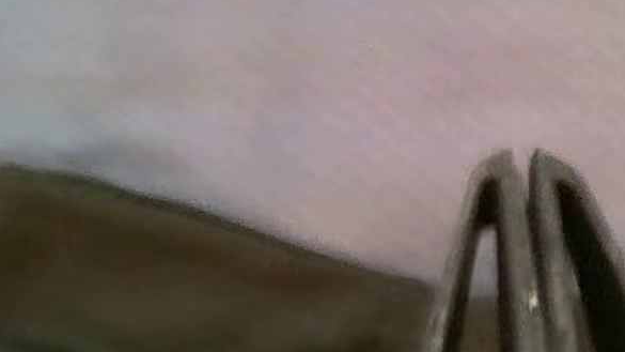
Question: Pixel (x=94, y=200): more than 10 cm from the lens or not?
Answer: Yes.

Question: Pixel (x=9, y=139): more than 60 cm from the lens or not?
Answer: No.

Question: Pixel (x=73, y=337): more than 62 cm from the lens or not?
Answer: No.

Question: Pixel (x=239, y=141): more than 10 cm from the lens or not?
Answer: Yes.

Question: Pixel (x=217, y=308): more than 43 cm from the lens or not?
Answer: No.

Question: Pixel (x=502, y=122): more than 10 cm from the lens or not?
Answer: Yes.

